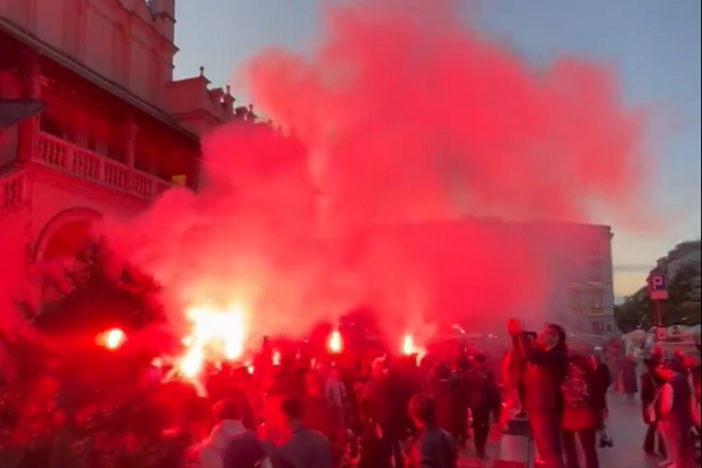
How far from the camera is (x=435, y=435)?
455 centimetres

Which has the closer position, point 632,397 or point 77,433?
point 77,433

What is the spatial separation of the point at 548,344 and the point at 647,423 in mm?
3459

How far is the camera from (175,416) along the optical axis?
6891mm

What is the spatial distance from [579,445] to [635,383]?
2.80m

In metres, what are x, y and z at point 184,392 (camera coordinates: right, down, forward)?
(-1.69, 1.62, 7.27)

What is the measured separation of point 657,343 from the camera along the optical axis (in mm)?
5273

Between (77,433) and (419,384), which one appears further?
(419,384)

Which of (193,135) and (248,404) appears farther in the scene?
(193,135)

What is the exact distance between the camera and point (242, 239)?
11.2 metres

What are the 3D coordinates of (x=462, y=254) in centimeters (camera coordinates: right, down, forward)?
(165, 30, 1058)

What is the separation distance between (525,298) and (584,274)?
1872 millimetres

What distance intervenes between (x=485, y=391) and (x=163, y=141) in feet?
36.3

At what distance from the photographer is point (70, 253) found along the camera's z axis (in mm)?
13219

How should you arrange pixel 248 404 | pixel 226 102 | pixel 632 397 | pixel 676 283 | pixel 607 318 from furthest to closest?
pixel 226 102
pixel 632 397
pixel 607 318
pixel 248 404
pixel 676 283

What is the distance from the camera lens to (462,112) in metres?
8.51

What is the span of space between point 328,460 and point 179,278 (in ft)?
22.9

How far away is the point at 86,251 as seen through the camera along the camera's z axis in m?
10.5

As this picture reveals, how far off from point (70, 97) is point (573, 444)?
11489 mm

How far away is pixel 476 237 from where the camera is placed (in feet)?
32.2

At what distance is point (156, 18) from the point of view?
1905 centimetres

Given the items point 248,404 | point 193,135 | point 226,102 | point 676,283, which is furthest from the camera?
point 226,102

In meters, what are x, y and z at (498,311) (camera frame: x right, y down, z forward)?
(2.24, 1.17, 10.83)
